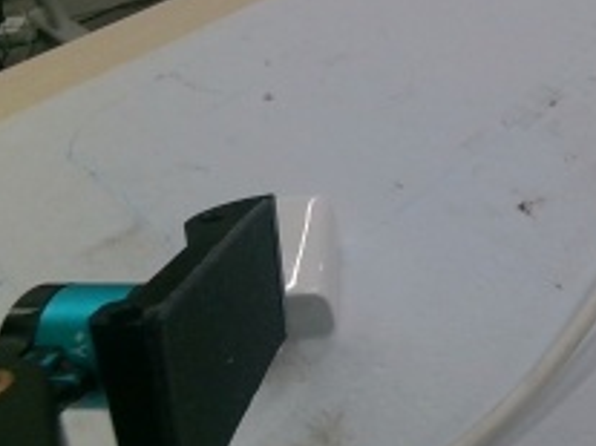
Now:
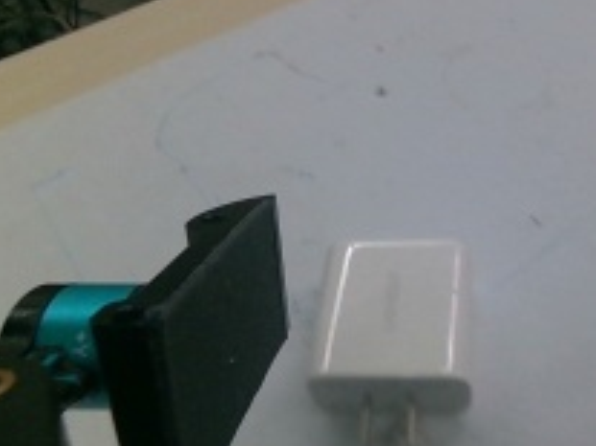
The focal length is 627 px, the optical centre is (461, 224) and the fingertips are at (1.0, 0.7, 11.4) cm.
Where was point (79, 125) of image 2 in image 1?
out of view
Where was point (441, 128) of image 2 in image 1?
[320, 120]
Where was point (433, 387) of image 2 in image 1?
[296, 305]
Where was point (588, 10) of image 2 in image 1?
[450, 16]
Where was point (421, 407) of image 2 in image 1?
[297, 332]
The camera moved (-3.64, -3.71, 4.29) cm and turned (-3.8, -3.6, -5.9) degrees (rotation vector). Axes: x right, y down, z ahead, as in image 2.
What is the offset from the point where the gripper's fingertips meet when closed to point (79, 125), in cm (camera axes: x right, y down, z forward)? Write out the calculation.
In image 1: out of view, so can't triangulate
Depth by eye ≈ 27.7 cm
Right of the camera ≈ -17.0 cm
Down from the camera ≈ -4.5 cm
From the fingertips = (right, down, depth) − fingertips = (-17.0, -4.5, 27.7) − (1.0, 0.7, 11.4) = (-18.0, -5.2, 16.3) cm
Would the fingertips close on that exact spot? no
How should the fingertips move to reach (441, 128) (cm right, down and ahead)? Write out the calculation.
In image 1: (320, 120)
Lens distortion: small
With the camera's turn undone = (320, 120) rotated by (3.8, 3.6, 5.9) degrees = (373, 66)
Shift in x = 373 − 441 = -68 px
Pixels from centre = 373 − 461 = -88 px
Depth = (focal length × move right − pixels from centre × move ahead) / shift = (627 × (-3.64) − (-88) × 4.29) / (-68) = (-2282.28 − (-377.52)) / (-68) = -1904.76 / (-68) = 28.0 cm
Right of the camera = (x − centre x) × depth / focal length = (441 − 461) × 28.0 / 627 = -0.9 cm
Down from the camera = (y − centre y) × depth / focal length = (128 − 224) × 28.0 / 627 = -4.3 cm
From the fingertips = (right, down, depth) − fingertips = (-0.9, -4.3, 28.0) − (1.0, 0.7, 11.4) = (-1.9, -5.0, 16.6) cm
Would the fingertips close on that exact spot? no
